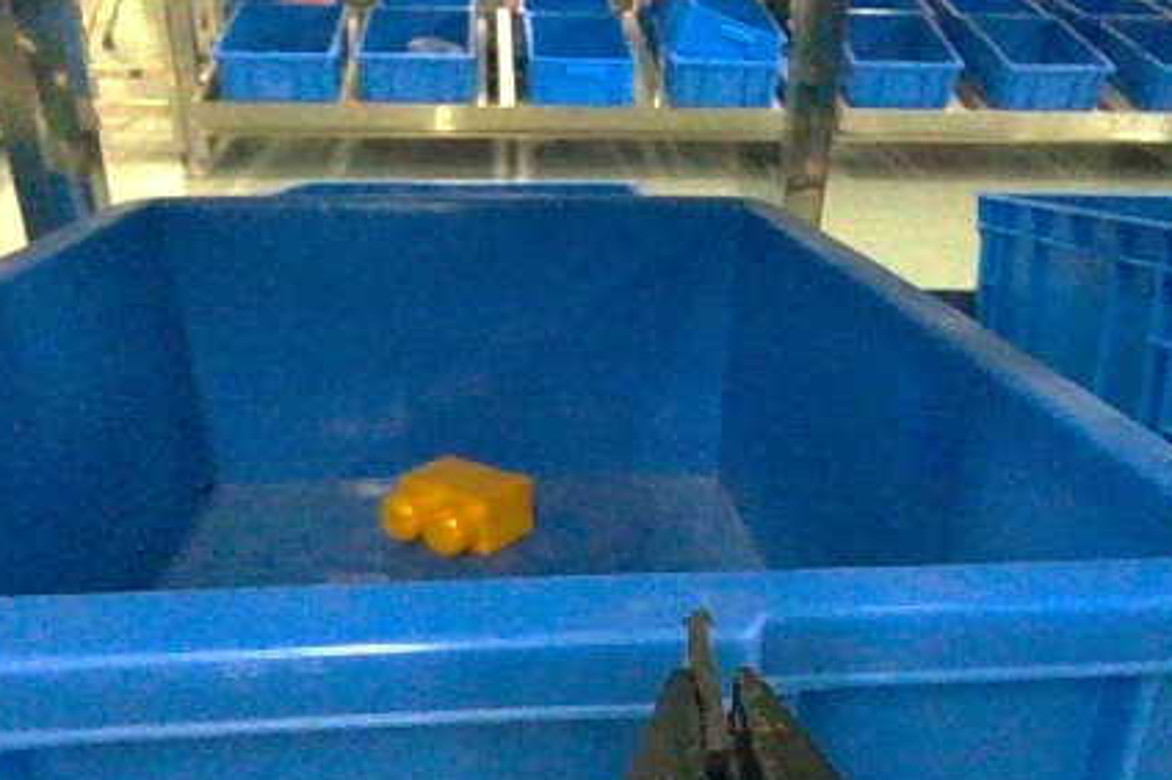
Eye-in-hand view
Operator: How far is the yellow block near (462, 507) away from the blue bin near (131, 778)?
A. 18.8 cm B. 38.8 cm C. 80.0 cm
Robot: B.
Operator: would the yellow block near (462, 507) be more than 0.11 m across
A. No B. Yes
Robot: A.
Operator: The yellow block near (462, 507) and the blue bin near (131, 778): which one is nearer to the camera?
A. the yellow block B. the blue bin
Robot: B.
